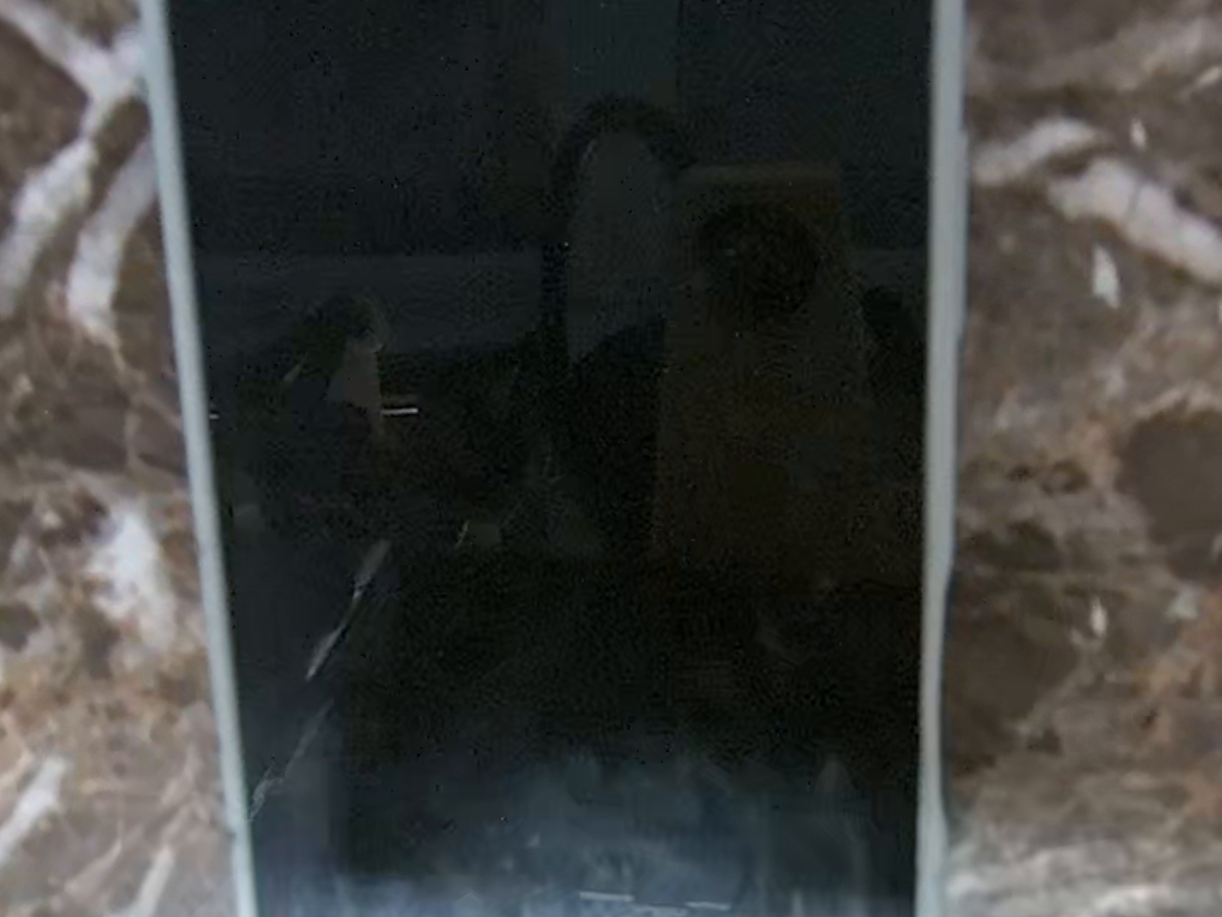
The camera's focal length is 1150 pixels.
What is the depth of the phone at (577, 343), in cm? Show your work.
Physical size: about 7.5 cm
Edges: (179, 343), (956, 343)
Size in the image = 956 - 179 = 777 px
Depth = focal length * physical size / size in the image = 1150 * 7.5 / 777 = 11.1 cm
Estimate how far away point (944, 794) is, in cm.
12.4
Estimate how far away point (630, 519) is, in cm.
11.4
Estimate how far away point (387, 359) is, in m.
0.113
